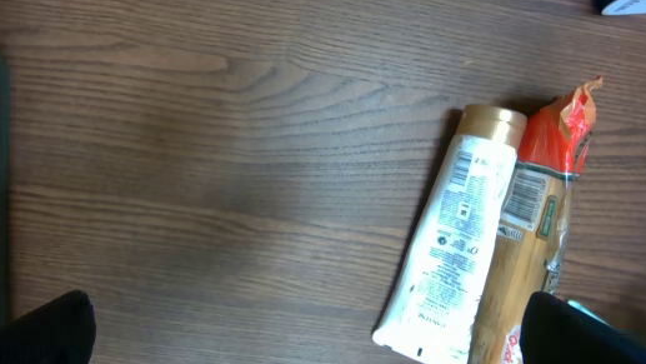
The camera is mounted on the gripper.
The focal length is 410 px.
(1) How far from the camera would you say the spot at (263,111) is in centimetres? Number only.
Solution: 32.7
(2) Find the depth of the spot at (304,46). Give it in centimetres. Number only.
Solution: 32.6
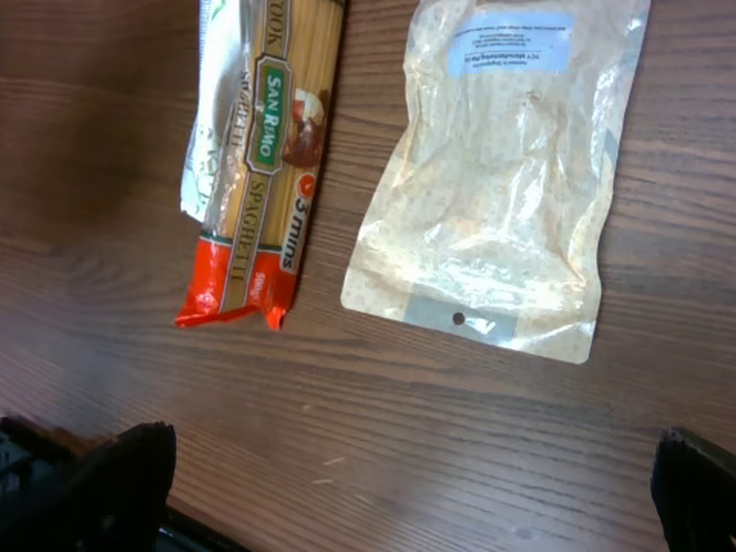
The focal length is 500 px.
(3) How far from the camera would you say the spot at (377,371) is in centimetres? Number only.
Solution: 36.5
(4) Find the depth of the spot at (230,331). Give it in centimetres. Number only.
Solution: 42.8
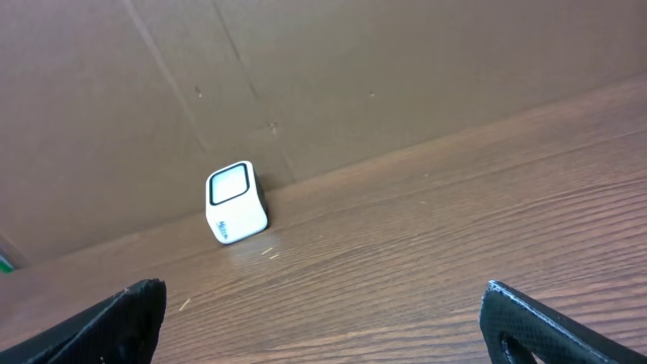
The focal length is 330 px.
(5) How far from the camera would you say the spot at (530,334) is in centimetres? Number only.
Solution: 7.3
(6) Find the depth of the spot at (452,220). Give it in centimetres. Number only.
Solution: 39.1
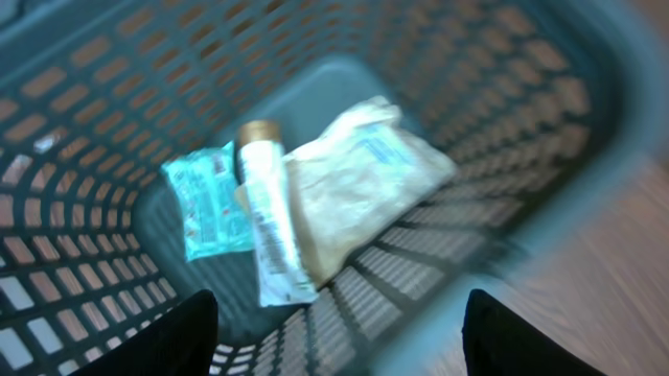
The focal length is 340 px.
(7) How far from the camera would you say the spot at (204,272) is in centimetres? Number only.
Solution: 40.8
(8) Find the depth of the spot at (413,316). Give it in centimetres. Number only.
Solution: 19.2
